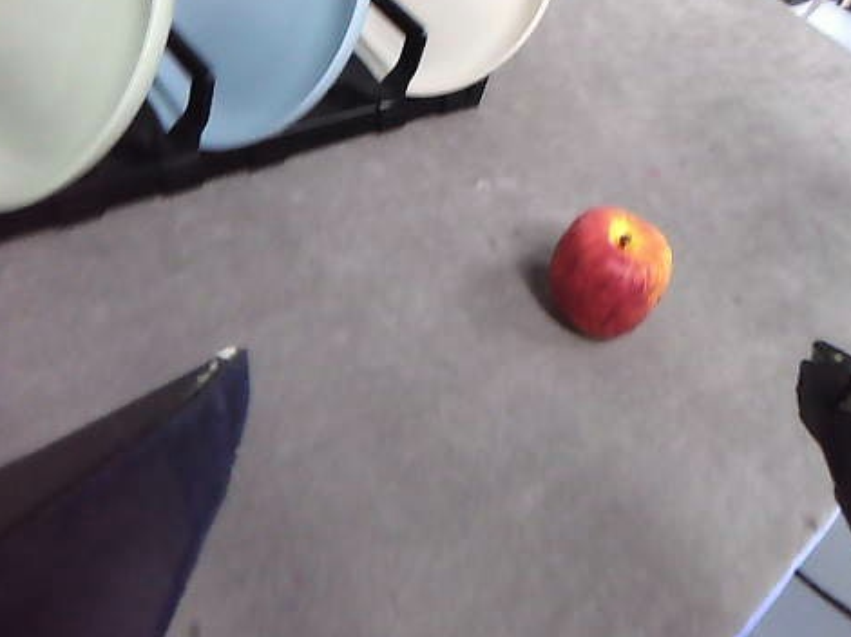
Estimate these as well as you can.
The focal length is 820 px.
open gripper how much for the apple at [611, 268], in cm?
6.7
